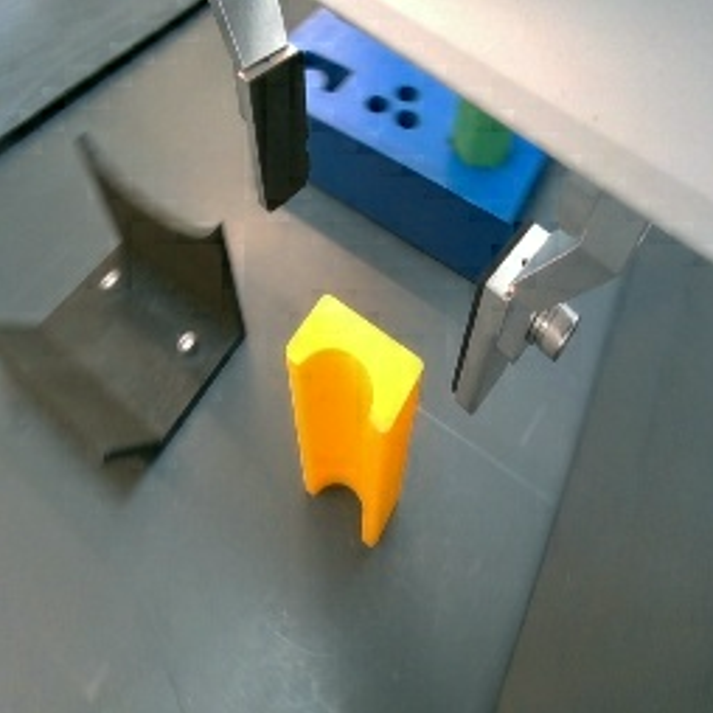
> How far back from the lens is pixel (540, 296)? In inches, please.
4.1 inches
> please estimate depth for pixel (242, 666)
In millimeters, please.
211 millimeters
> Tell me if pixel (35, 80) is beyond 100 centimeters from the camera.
no
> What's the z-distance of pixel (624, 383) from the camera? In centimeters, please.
26.1 centimeters
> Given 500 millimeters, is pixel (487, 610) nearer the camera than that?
yes
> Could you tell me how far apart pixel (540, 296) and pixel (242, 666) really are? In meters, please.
0.191 meters
